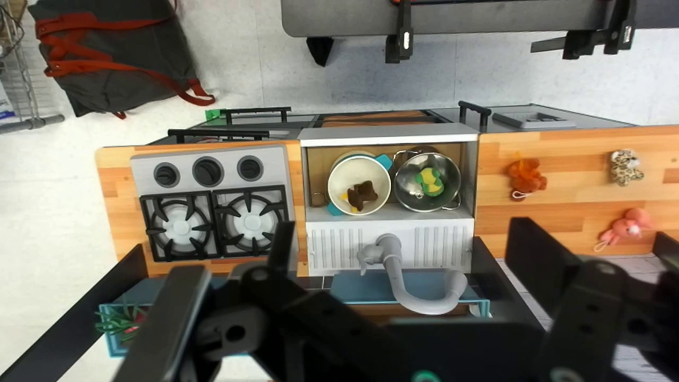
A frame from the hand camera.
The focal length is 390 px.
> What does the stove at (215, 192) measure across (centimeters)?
The stove at (215, 192): about 29.0 centimeters.
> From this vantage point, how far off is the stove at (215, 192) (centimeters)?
About 73.9 centimeters from the camera.
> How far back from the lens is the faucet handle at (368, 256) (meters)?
Looks like 0.767 meters.
